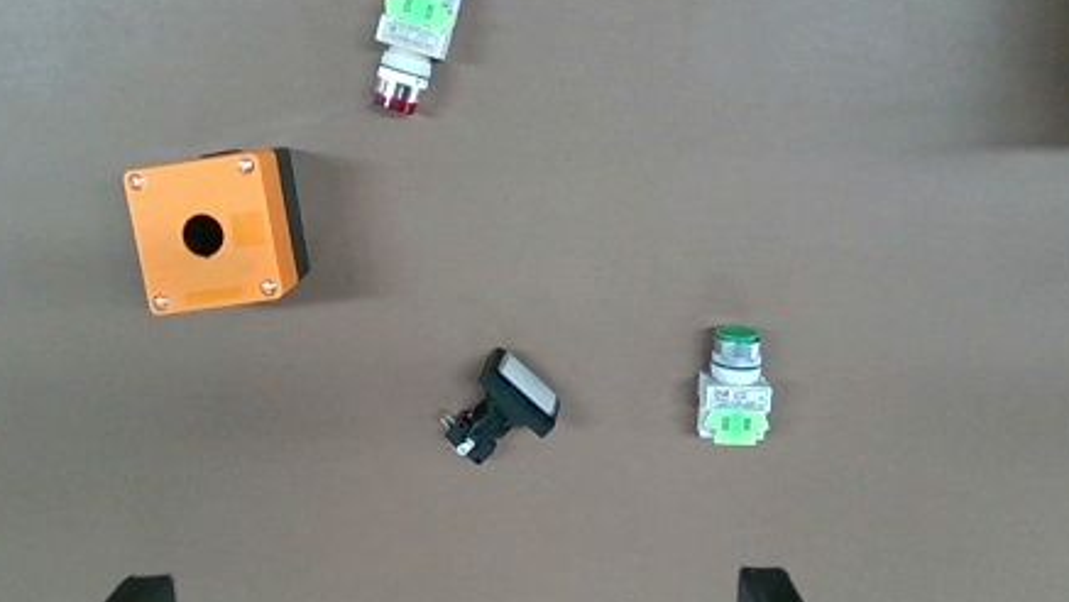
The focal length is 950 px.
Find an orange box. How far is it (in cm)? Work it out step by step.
Location: (214, 219)
Edges: (204, 158), (230, 305)
Span in the image = sqrt((230 - 204)**2 + (305 - 158)**2) = 149 px
Actual span ~ 7.7 cm
Distance from the camera = focal length * actual span / span in the image = 950 * 7.7 / 149 = 49.1 cm
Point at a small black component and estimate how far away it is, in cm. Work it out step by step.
Location: (519, 402)
Edges: (475, 462), (532, 373)
Span in the image = sqrt((532 - 475)**2 + (462 - 373)**2) = 106 px
Actual span ~ 6.5 cm
Distance from the camera = focal length * actual span / span in the image = 950 * 6.5 / 106 = 58.3 cm
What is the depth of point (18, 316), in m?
0.562
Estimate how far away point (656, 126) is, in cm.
54.0
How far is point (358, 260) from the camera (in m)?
0.554
